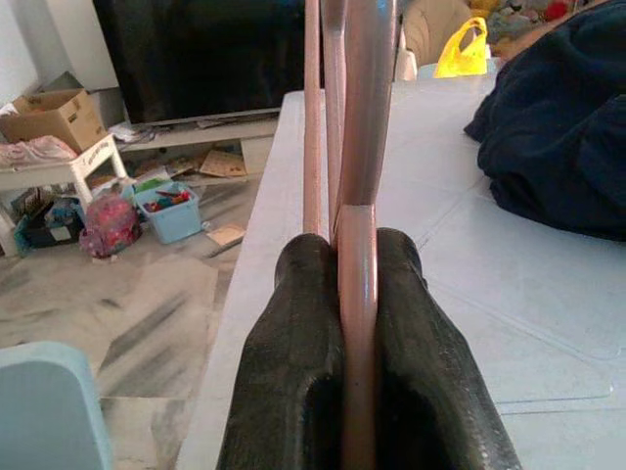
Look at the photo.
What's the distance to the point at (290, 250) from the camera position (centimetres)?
8.5 cm

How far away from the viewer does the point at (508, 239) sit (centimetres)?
26.4 cm

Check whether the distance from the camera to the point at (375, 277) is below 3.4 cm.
nope

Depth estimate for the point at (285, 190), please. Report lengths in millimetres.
360 mm

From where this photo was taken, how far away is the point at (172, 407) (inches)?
40.6 in

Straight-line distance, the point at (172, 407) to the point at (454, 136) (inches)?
38.1 in

